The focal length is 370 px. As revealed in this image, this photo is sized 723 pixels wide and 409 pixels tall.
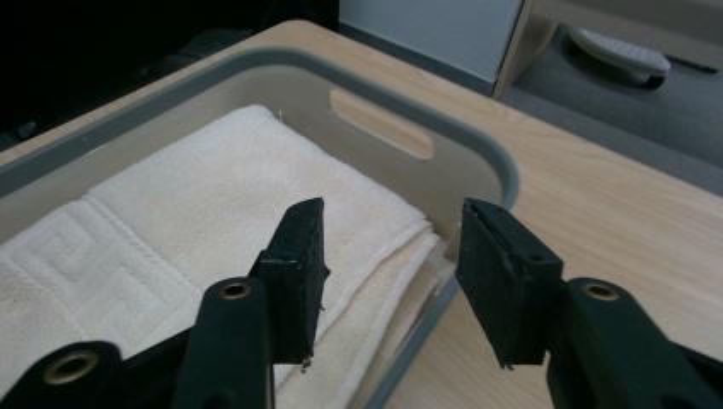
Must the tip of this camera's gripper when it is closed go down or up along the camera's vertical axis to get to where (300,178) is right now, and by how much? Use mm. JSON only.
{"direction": "up", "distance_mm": 21}

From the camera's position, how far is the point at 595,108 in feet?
4.479

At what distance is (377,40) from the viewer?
1489 millimetres

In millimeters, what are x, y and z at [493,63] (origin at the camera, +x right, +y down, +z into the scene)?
(466, -492, 1294)

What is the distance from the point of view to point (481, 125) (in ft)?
1.128

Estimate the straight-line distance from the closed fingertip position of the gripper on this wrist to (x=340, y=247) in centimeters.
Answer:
8.2

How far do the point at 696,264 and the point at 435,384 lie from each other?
0.676 feet

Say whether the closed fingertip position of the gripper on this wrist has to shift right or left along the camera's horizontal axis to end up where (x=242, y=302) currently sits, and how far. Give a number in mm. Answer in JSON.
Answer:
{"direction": "left", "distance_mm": 29}

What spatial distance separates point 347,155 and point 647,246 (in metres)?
0.224

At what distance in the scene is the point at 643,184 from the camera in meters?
0.302

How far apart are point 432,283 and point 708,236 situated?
8.53 inches

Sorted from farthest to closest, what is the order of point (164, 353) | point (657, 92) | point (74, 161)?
point (657, 92)
point (74, 161)
point (164, 353)

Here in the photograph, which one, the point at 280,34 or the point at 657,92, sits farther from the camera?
the point at 657,92

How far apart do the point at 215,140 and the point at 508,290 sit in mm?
187

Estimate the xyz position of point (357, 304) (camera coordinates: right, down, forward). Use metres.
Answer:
(-0.002, 0.048, 0.177)

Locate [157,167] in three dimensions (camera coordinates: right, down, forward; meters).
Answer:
(-0.110, -0.020, 0.200)

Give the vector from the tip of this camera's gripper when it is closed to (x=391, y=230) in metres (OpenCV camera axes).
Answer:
(0.007, 0.008, 0.085)

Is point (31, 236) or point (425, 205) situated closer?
point (31, 236)

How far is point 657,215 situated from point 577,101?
4.307ft

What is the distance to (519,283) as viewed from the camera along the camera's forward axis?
71 mm

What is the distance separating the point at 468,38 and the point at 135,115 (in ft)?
4.265

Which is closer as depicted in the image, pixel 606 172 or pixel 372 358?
pixel 372 358

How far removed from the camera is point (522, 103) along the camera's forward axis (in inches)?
53.85

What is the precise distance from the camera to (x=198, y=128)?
0.238m

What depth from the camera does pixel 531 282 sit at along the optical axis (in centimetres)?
7.0

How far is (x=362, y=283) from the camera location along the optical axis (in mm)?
182

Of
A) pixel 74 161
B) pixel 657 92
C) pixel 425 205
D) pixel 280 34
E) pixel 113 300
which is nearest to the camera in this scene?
pixel 113 300
